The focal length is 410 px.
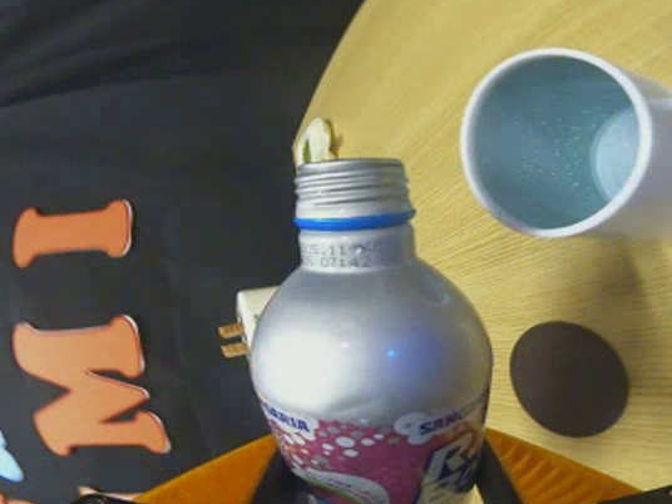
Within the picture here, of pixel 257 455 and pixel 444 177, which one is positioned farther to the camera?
pixel 444 177

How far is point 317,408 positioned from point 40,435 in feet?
2.305

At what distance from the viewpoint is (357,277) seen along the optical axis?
3.58 inches

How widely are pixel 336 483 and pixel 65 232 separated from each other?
0.623 m

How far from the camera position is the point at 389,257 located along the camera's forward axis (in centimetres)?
9.2

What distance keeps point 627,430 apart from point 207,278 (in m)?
0.578

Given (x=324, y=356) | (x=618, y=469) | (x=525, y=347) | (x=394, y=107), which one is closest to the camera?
(x=324, y=356)

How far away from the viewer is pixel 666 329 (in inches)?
4.43

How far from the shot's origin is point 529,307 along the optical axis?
0.184m

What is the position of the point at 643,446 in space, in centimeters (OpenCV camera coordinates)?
(12.8, 9.0, 11.6)

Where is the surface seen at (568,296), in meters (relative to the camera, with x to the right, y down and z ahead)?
(0.102, 0.021, 0.160)

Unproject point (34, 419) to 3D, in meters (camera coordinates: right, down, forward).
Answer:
(-0.510, 0.292, 0.487)

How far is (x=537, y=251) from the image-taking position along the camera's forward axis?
0.177 metres

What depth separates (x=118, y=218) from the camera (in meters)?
0.566

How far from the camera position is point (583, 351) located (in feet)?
0.498

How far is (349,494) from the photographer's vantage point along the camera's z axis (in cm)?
9.3

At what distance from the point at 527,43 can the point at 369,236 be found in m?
0.159

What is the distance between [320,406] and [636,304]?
0.419ft

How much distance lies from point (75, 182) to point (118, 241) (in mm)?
138

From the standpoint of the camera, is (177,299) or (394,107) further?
(177,299)

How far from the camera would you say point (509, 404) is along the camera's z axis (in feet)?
0.664

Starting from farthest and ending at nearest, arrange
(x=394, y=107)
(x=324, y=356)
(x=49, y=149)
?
(x=49, y=149) > (x=394, y=107) > (x=324, y=356)
